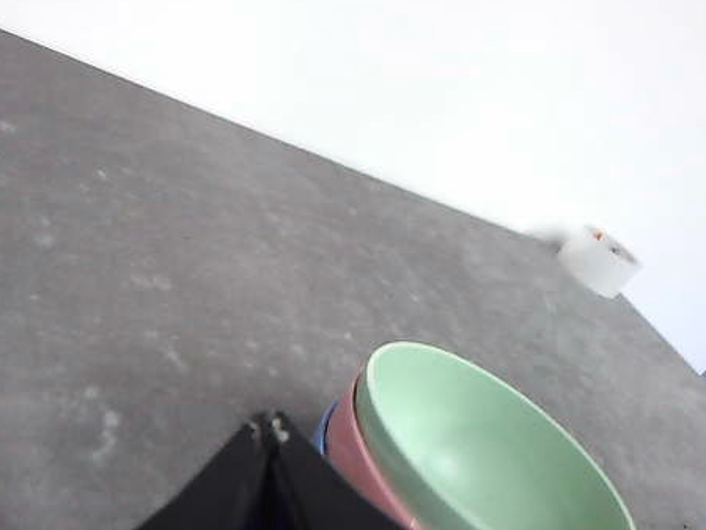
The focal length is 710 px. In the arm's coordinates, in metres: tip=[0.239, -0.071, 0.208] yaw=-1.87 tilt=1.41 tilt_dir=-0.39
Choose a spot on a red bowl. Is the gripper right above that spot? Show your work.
Red bowl: at (370, 467)
Going straight down, the gripper lands: below the image
Error right in the image ≈ 0.104 m
Error up in the image ≈ 0.126 m
Image right, in the arm's axes = (cos(yaw), sin(yaw)) = (cos(-1.87), sin(-1.87)) = (-0.295, -0.956)
Image up, in the arm's axes = (-sin(yaw), cos(yaw)) = (0.956, -0.295)
Move = error right × image right + error up × image up = 0.104 × (-0.295, -0.956) + 0.126 × (0.956, -0.295) = (0.090, -0.137) m
New position = tip + move = (0.239, -0.071) + (0.090, -0.137) = (0.329, -0.208) m
Distance to move = √(0.090² + (-0.137)²) = 0.164 m
Lined up (within 0.02 m)? 0.164 ≥ 0.02, so no
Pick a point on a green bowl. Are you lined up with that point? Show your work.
Green bowl: at (491, 464)
Going straight down, the gripper lands: below the image
Error right in the image ≈ 0.215 m
Error up in the image ≈ 0.205 m
Image right, in the arm's axes = (cos(yaw), sin(yaw)) = (cos(-1.87), sin(-1.87)) = (-0.295, -0.956)
Image up, in the arm's axes = (-sin(yaw), cos(yaw)) = (0.956, -0.295)
Move = error right × image right + error up × image up = 0.215 × (-0.295, -0.956) + 0.205 × (0.956, -0.295) = (0.133, -0.266) m
New position = tip + move = (0.239, -0.071) + (0.133, -0.266) = (0.372, -0.337) m
Distance to move = √(0.133² + (-0.266)²) = 0.297 m
Lined up (within 0.02 m)? 0.297 ≥ 0.02, so no
